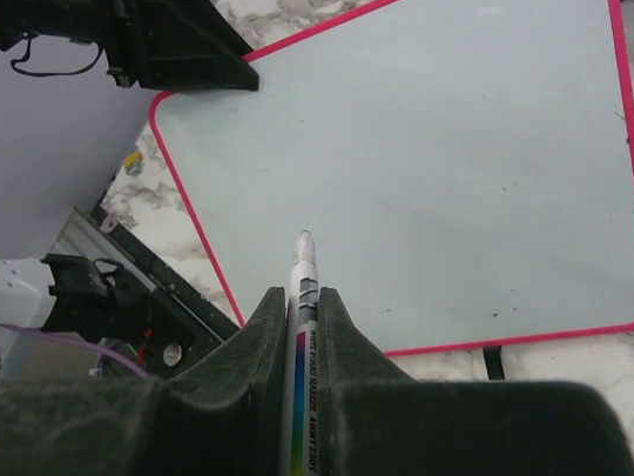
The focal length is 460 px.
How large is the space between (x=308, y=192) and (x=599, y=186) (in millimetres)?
208

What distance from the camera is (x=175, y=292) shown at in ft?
2.06

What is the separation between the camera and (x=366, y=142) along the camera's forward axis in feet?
1.11

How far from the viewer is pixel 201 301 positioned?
0.59 m

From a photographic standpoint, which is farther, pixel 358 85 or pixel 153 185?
pixel 153 185

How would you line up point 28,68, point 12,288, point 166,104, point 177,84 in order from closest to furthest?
point 177,84, point 166,104, point 12,288, point 28,68

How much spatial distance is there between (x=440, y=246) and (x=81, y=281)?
0.41 meters

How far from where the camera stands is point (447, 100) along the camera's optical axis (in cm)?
30.9

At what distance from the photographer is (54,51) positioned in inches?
26.50

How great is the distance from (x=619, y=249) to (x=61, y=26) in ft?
1.38

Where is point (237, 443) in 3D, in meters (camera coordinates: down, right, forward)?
(0.023, -0.009, 0.051)

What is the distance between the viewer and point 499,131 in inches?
12.10

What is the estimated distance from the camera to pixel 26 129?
69.1 cm

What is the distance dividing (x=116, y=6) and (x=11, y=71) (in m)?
0.46

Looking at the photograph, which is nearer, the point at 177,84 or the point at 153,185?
the point at 177,84

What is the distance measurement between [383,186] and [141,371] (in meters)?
0.42

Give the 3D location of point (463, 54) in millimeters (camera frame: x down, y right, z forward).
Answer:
(-118, 94, 293)

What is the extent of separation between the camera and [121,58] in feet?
1.05

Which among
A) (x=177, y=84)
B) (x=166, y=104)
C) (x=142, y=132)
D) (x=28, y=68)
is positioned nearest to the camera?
(x=177, y=84)

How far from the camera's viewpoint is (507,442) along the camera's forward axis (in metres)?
0.03

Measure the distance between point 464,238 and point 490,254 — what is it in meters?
0.02

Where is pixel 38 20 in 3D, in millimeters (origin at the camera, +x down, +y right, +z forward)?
(-150, -193, 318)

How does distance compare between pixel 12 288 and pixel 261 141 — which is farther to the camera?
pixel 12 288
